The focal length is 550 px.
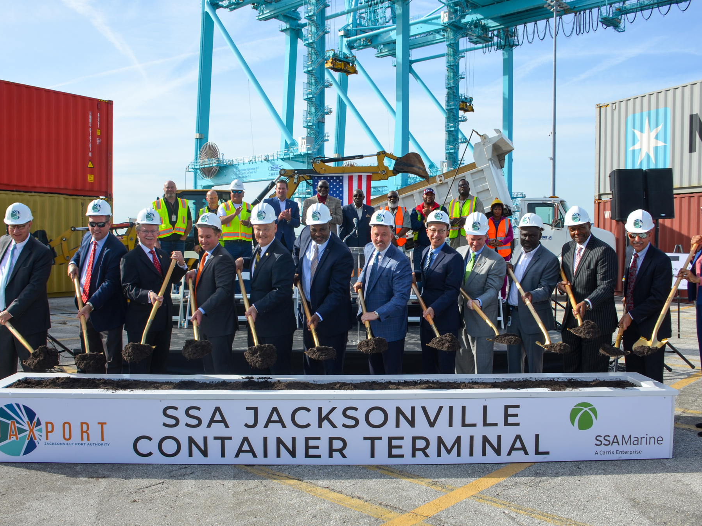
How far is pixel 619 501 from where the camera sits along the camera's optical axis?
11.0 feet

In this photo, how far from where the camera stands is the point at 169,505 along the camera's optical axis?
3.26m

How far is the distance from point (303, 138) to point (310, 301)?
31977mm

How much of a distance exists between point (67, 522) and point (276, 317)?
220 cm

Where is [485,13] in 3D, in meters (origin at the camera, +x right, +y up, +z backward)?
(8.47, 15.71, -34.40)

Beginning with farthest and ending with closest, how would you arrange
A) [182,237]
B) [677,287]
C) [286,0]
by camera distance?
[286,0] → [182,237] → [677,287]

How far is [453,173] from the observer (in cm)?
1174

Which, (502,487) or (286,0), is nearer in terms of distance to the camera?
(502,487)

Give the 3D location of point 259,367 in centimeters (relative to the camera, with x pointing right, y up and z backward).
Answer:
(-72, -82, -430)

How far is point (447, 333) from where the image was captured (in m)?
4.84

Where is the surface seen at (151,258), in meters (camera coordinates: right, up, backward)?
(-1.87, 0.04, -5.07)

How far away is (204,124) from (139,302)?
35261 millimetres

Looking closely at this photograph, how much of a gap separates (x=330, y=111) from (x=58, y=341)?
32.2 m

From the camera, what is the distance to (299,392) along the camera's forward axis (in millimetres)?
3790

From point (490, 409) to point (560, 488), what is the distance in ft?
2.10

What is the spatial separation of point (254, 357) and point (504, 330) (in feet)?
13.9

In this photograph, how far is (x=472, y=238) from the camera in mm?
5133

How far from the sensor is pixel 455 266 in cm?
491

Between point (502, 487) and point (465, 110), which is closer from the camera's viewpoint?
point (502, 487)

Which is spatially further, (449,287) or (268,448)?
(449,287)

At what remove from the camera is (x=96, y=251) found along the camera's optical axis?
5.19m

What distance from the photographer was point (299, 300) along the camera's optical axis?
23.6 ft

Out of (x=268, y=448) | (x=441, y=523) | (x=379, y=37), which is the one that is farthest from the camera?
(x=379, y=37)
